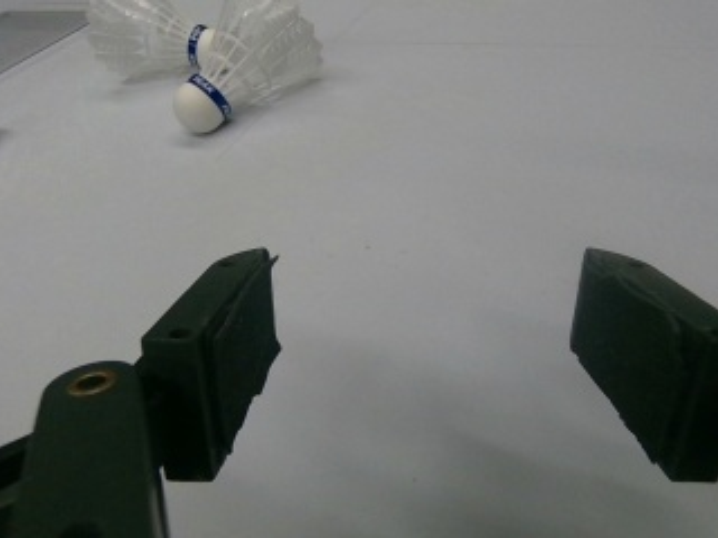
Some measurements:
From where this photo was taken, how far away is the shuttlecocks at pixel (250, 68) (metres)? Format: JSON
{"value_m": 0.251}

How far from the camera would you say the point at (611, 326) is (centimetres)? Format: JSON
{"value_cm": 8.3}

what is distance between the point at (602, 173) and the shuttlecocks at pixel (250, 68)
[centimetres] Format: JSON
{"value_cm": 17.7}

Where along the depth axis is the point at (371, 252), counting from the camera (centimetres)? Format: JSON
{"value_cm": 17.9}

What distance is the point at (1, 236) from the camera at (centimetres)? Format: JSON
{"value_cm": 23.0}

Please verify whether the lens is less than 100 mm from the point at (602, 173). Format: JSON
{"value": false}

